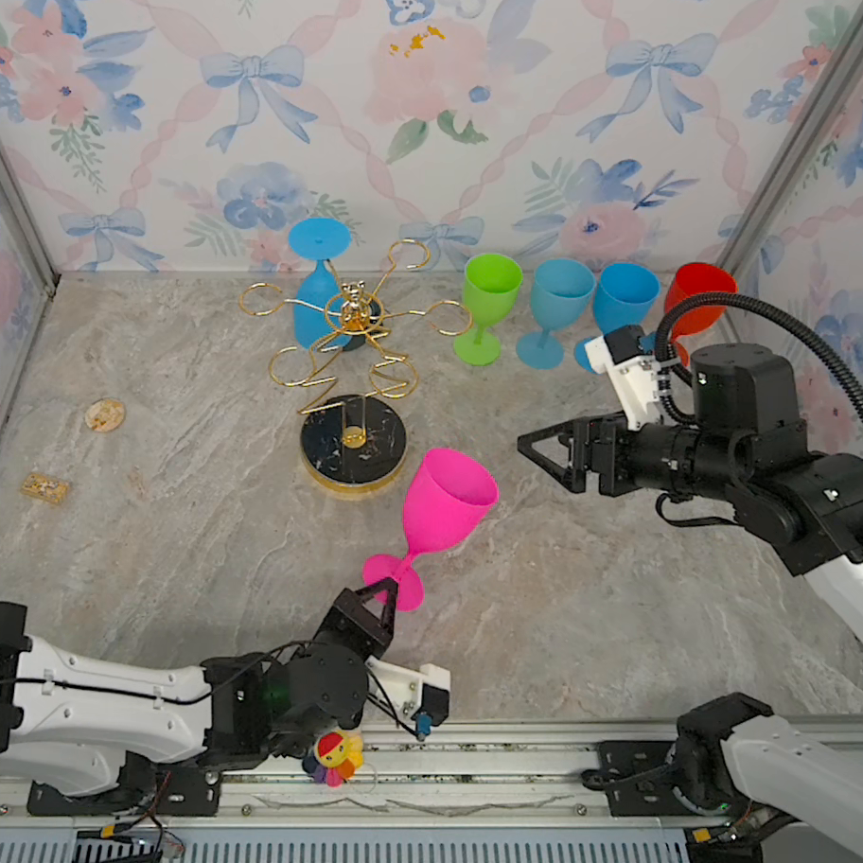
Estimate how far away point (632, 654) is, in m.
0.846
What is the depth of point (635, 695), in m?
0.816
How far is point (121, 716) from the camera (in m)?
0.515
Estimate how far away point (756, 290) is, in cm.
118.7
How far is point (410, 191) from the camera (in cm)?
114.2
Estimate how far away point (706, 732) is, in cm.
66.1
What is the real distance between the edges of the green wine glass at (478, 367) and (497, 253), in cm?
19.8
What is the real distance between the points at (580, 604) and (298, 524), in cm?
37.2
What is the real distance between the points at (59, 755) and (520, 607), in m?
0.546
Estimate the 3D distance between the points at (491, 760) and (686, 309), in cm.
53.7
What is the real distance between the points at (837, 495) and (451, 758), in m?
0.510
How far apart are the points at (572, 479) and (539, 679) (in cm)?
34.9
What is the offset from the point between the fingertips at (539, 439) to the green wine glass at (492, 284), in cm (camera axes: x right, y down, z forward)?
1.6, -18.3, 30.3
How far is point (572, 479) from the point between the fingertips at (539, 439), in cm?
9.3
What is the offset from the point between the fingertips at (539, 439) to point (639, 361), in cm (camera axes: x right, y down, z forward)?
6.5, -7.9, -8.2
